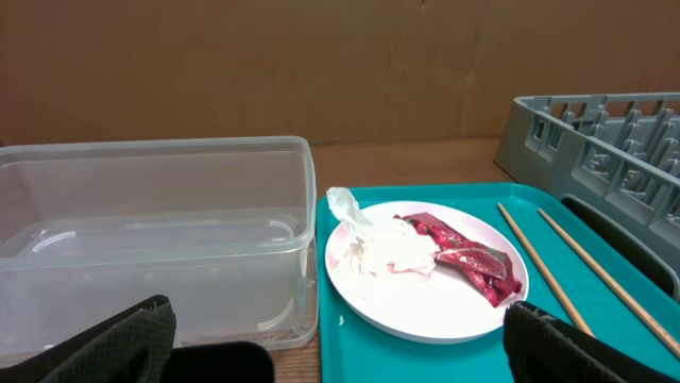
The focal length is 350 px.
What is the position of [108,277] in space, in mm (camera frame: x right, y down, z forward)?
(-147, 53, 217)

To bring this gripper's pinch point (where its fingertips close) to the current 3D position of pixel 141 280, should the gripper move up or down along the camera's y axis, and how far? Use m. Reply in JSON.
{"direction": "down", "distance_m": 0.023}

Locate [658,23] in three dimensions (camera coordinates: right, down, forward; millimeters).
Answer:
(540, -287, 584)

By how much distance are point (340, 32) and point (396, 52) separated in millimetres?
96

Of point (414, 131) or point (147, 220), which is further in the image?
point (414, 131)

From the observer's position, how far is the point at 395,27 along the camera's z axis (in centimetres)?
53.4

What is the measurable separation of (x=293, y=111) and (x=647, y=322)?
0.511 meters

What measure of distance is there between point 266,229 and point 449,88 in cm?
40.4

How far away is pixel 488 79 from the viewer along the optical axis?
59.5 cm

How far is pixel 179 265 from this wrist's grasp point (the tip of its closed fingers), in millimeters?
159

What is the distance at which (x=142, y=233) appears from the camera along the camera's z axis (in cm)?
38.5

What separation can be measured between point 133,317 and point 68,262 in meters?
0.175

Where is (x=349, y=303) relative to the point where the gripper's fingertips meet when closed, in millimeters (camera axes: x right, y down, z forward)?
(7, 56, 184)

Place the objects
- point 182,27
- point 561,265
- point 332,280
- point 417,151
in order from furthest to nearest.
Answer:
1. point 417,151
2. point 182,27
3. point 561,265
4. point 332,280

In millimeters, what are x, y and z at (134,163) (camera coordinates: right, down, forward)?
(-217, -31, 360)

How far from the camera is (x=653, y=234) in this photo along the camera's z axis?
321mm

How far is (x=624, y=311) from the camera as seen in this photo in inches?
11.71

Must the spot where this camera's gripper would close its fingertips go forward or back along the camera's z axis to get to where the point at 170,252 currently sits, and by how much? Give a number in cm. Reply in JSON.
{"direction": "forward", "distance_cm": 11.9}

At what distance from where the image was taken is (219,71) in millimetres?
537

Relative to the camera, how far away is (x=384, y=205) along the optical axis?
0.400 metres

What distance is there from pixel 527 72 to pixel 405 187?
0.349 metres

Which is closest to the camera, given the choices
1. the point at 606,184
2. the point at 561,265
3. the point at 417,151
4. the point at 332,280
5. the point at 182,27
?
the point at 332,280

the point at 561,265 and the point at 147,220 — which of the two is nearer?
the point at 561,265

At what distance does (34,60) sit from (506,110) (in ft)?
2.507

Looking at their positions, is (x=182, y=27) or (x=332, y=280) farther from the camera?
(x=182, y=27)

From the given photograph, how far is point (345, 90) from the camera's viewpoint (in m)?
0.575

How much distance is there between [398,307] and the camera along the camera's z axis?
0.296 metres
